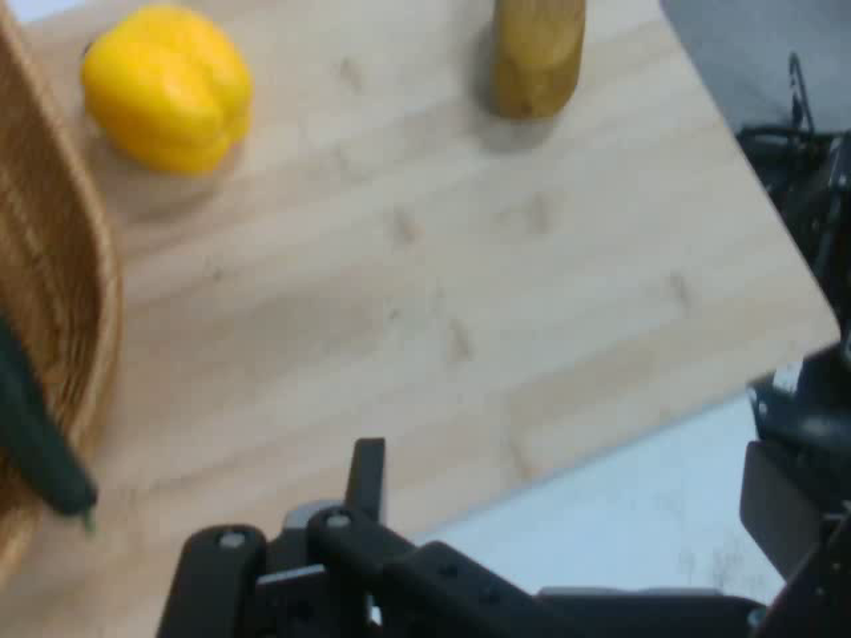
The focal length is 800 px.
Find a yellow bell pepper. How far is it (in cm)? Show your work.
Position in the image: (166, 80)
Edges: (110, 138), (232, 42)
Span in pixels = √((232 - 110)² + (138 - 42)²) = 155 px
Actual span ≈ 8.0 cm
Distance = focal length · actual span / span in pixels = 800 · 8.0 / 155 = 41.3 cm
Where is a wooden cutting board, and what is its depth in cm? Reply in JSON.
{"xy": [503, 298], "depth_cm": 43.8}
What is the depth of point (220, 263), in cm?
43.8
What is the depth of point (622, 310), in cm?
43.9
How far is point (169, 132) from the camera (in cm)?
39.2
